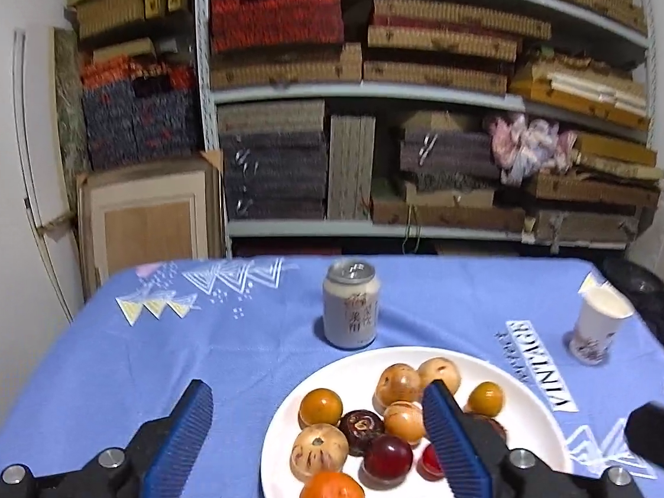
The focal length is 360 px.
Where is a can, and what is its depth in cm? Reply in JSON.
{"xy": [349, 287], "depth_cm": 39.0}
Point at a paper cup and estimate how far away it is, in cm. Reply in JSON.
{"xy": [605, 309], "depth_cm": 33.0}
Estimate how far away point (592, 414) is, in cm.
29.8
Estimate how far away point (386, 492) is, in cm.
25.8
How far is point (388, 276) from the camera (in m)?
0.557
